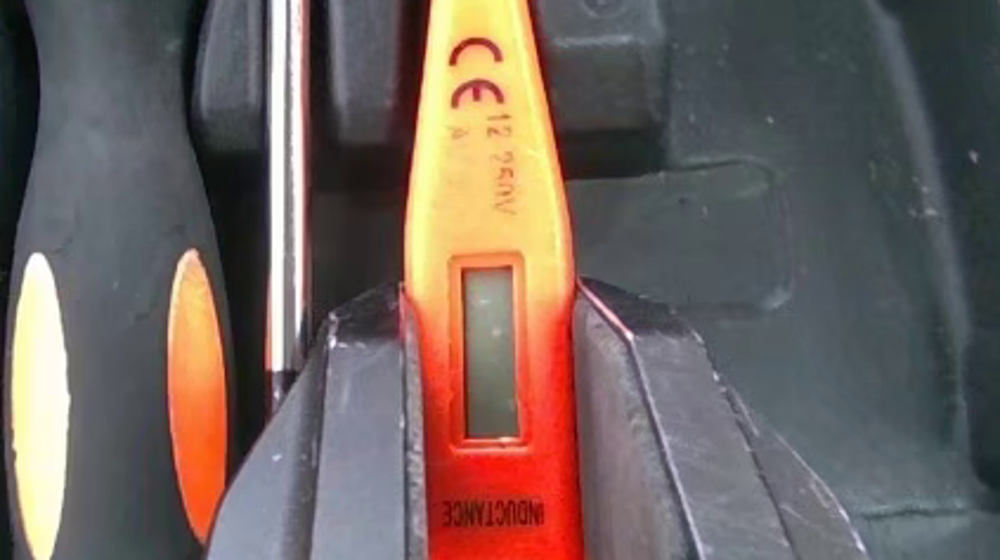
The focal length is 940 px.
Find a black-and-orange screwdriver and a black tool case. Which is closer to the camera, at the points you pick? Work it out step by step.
Black-and-orange screwdriver: at (117, 440), depth ~ 9.3 cm
Black tool case: at (856, 62), depth ~ 12.0 cm
Depths: 9.3 < 12.0
Answer: black-and-orange screwdriver
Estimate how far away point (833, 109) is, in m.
0.12
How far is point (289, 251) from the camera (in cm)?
10.1
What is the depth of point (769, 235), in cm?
11.6
